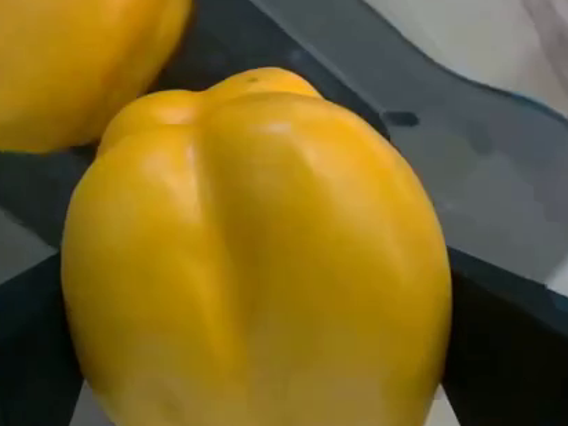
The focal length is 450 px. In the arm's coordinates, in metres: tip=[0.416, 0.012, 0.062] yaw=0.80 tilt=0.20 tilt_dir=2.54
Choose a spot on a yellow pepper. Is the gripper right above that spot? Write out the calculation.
Yellow pepper: at (257, 281)
Going straight down, the gripper lands at: (266, 260)
Error right in the image ~ -0.004 m
Error up in the image ~ 0.009 m (measured parallel to the ground, though from here the point appears below the landing spot)
Image right, in the arm's axes = (cos(yaw), sin(yaw)) = (cos(0.80), sin(0.80)) = (0.697, 0.717)
Image up, in the arm's axes = (-sin(yaw), cos(yaw)) = (-0.717, 0.697)
Move = error right * image right + error up * image up = -0.004 * (0.697, 0.717) + 0.009 * (-0.717, 0.697) = (-0.009, 0.003) m
Target = tip + move = (0.416, 0.012) + (-0.009, 0.003) = (0.407, 0.015) m
Distance to move = sqrt((-0.009)**2 + 0.003**2) = 0.009 m
Lined up (within 0.02 m)? 0.009 < 0.02, so yes
